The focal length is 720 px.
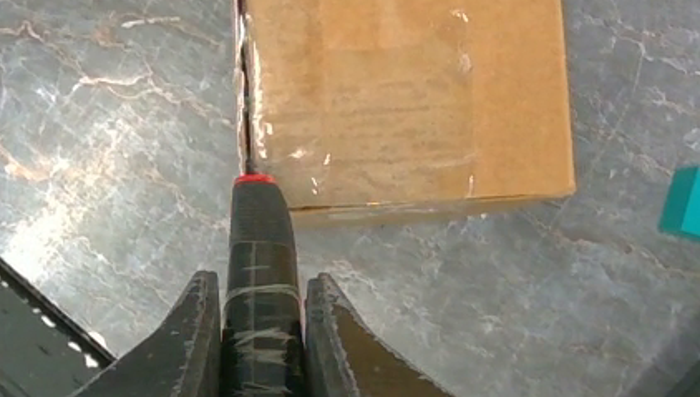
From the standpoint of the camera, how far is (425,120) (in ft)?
0.820

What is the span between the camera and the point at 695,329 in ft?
1.364

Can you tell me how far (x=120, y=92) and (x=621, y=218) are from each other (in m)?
0.291

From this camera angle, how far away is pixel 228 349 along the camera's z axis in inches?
5.04

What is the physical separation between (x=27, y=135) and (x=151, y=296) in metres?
0.117

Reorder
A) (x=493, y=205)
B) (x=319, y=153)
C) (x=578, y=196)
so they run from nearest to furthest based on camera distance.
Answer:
(x=319, y=153)
(x=493, y=205)
(x=578, y=196)

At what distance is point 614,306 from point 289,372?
0.328 metres

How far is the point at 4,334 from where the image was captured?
388mm

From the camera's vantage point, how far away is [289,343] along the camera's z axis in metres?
0.135

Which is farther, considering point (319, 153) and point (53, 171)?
point (53, 171)

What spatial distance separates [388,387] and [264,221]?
100 mm

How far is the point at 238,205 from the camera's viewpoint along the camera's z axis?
0.638 feet

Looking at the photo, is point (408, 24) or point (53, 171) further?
point (53, 171)

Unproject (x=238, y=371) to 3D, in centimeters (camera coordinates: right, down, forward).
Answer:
(-2.0, 3.0, 12.5)

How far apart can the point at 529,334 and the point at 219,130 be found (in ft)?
0.681

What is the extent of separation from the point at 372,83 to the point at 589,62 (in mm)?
215

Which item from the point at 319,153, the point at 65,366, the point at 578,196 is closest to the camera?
the point at 319,153

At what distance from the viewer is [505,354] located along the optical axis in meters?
0.407

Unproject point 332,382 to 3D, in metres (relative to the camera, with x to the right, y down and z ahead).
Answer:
(-0.002, 0.023, 0.091)

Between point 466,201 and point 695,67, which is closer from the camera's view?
point 466,201

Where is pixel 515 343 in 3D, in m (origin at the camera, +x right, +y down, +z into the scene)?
(0.090, 0.080, 0.408)

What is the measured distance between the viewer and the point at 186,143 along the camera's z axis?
402 millimetres

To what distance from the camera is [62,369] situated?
389mm
